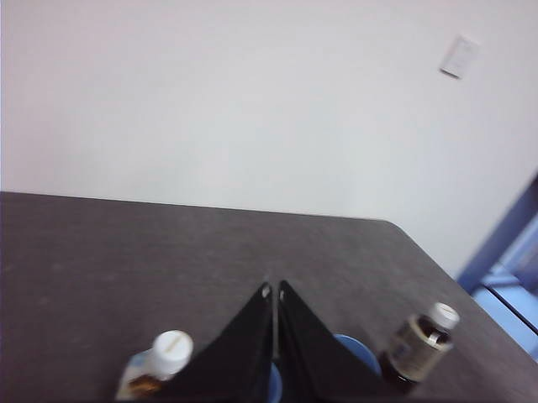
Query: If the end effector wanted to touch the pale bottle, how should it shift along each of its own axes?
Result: Looks like 0.091 meters left, 0.156 meters down and 0.142 meters forward.
